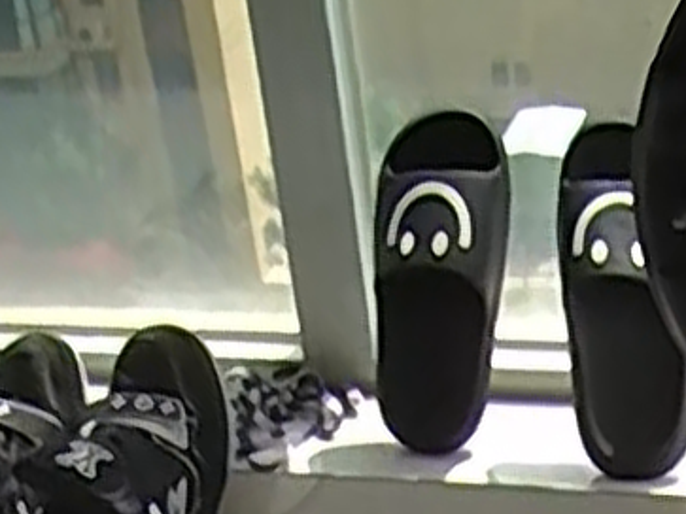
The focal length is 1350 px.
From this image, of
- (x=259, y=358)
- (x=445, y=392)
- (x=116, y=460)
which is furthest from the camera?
(x=259, y=358)

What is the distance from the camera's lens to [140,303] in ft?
4.49

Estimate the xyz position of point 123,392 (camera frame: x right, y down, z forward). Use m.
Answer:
(-0.167, 0.104, 1.045)

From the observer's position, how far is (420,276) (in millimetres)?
1049

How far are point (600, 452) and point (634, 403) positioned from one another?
4.5 cm

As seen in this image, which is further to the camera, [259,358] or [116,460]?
[259,358]

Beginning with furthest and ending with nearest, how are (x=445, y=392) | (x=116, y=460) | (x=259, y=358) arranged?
(x=259, y=358) > (x=445, y=392) > (x=116, y=460)

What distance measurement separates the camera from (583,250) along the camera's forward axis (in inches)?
39.39

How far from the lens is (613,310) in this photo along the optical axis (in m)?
1.00

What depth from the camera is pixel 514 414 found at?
1.07 m

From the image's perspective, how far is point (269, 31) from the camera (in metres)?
1.05

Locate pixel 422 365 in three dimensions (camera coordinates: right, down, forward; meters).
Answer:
(0.063, 0.086, 1.068)

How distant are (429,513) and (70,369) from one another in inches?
12.05

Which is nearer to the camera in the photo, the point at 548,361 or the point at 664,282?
the point at 664,282

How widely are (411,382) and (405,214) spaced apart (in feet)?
0.44

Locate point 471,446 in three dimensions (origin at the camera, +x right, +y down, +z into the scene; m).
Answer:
(0.100, 0.148, 1.046)

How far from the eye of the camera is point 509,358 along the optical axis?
1088 millimetres

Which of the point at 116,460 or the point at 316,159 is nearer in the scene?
the point at 116,460

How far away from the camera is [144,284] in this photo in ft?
4.44

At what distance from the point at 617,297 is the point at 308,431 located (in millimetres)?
272

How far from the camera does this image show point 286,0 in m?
1.05

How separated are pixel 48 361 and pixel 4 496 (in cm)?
13.1

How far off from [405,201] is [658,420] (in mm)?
259
